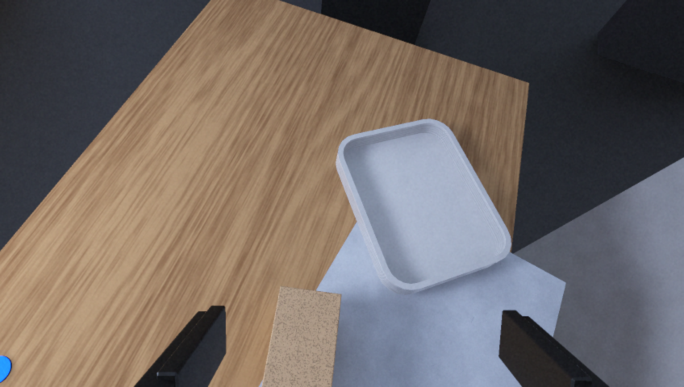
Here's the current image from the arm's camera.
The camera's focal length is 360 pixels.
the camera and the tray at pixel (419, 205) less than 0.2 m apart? No
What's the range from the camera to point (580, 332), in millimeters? 722
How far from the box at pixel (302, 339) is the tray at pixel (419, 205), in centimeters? 22.5
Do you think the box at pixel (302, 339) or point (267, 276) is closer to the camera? box at pixel (302, 339)
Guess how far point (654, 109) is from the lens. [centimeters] 149.0
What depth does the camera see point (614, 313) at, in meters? 0.656
